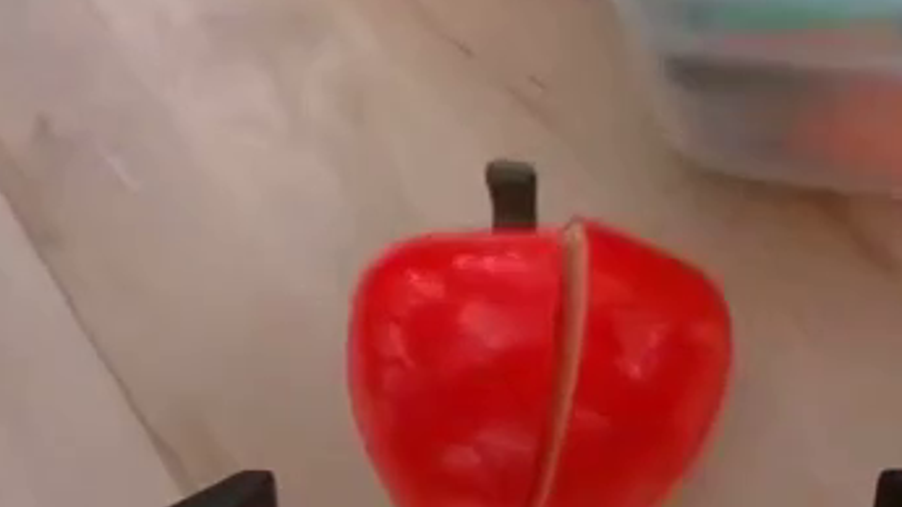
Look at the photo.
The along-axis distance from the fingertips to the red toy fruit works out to 0.8 centimetres.
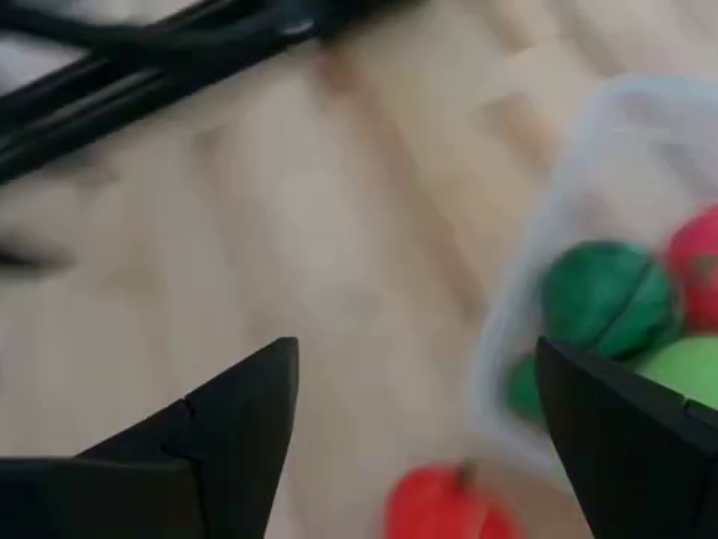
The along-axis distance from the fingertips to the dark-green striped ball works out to 8.9 centimetres.
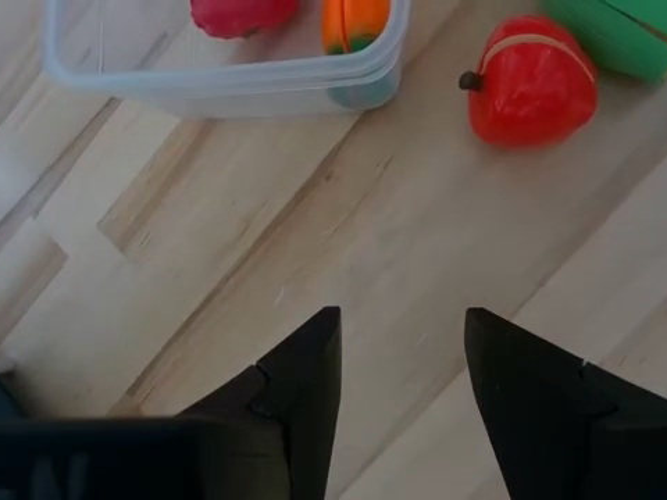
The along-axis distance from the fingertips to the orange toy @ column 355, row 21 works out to 15.8 centimetres.
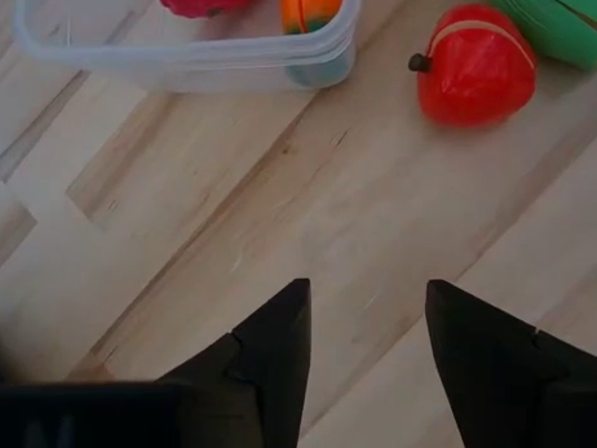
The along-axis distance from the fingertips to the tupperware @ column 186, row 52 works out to 10.9 centimetres.
